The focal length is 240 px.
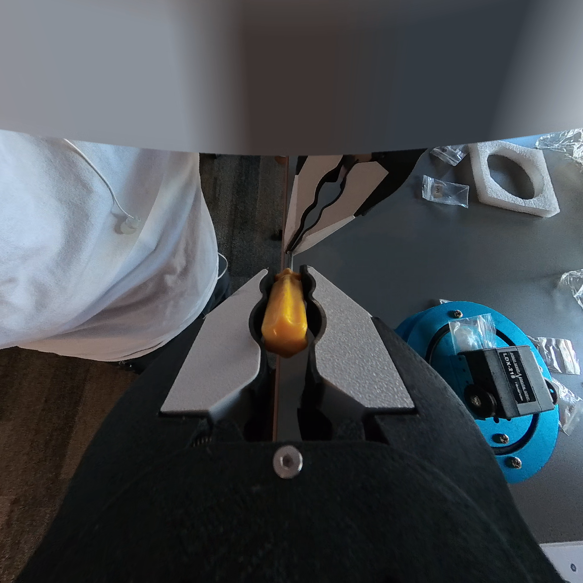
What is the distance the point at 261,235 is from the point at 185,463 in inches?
63.02

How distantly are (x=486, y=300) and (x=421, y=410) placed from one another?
303 mm

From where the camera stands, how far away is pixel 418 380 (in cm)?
7.1

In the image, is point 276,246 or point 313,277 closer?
point 313,277

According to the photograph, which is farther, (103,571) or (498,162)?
(498,162)

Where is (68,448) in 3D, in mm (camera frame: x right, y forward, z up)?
(-1000, 1096, -705)

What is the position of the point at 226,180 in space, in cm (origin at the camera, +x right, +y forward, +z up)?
(-44.9, 167.8, 76.3)

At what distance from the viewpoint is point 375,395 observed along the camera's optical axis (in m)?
0.067

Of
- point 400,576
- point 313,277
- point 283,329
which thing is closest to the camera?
point 400,576

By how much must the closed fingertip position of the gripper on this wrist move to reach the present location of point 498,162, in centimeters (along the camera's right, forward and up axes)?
(32.1, 22.5, 18.5)

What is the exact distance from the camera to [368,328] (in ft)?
0.294

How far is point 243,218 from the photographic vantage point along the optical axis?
160.4cm

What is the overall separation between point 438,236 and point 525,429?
219mm

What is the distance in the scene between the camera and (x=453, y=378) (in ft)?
0.566

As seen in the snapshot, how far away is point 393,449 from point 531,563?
0.025m

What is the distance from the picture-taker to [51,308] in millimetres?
205

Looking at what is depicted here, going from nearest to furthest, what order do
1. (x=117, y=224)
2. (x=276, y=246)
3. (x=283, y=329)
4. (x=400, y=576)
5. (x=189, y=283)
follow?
(x=400, y=576) < (x=283, y=329) < (x=117, y=224) < (x=189, y=283) < (x=276, y=246)

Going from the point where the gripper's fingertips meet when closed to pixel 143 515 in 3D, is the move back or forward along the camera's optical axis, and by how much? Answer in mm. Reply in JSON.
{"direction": "back", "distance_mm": 110}

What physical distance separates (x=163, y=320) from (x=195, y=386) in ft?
1.090

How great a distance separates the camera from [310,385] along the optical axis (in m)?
0.226

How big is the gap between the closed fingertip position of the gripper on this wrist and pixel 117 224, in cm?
18.5

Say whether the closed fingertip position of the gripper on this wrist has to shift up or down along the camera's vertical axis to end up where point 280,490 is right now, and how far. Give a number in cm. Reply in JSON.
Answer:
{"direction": "down", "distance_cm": 5.1}

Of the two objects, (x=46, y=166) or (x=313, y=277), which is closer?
(x=313, y=277)

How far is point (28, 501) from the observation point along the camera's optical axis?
1.018 m

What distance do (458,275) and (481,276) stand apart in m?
0.032

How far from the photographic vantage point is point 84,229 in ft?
0.670

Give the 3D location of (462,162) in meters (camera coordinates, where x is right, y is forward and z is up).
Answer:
(0.255, 0.364, 0.192)
